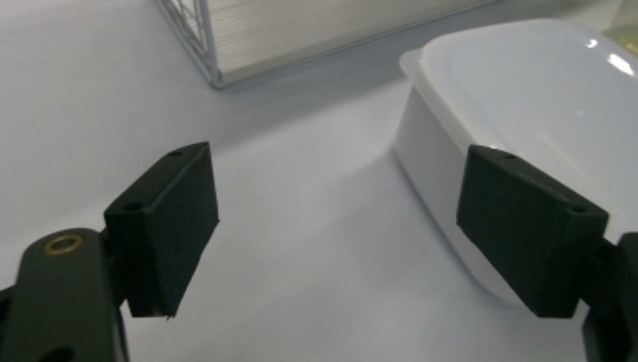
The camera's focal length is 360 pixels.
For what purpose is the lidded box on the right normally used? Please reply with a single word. Storage
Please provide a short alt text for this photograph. A robotic gripper's two dark jaws are open above a pale surface, with a lidded box to the right and a wire-sided basket behind.
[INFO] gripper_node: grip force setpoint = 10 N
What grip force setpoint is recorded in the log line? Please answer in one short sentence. The recorded grip force setpoint is 10 N.
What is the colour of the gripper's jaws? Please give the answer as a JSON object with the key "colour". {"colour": "black"}
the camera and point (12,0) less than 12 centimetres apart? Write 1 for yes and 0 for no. 0
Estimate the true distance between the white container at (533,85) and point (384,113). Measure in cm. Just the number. 8.7
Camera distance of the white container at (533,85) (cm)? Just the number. 17.0
